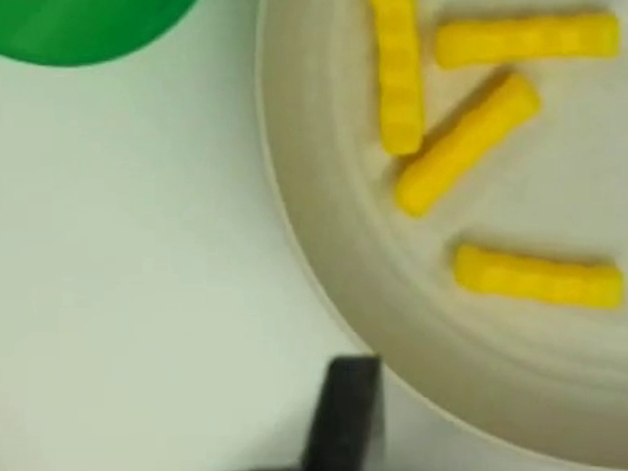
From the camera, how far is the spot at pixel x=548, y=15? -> 33.6 cm, roughly.
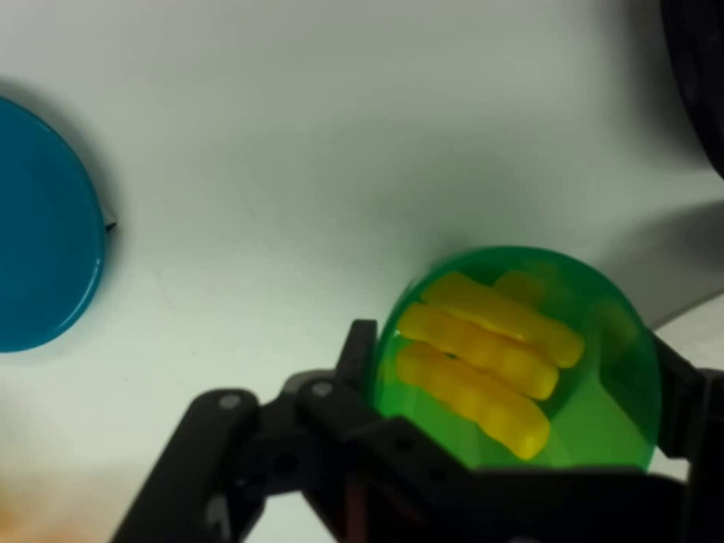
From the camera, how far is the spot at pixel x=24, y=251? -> 21.5 cm, roughly.
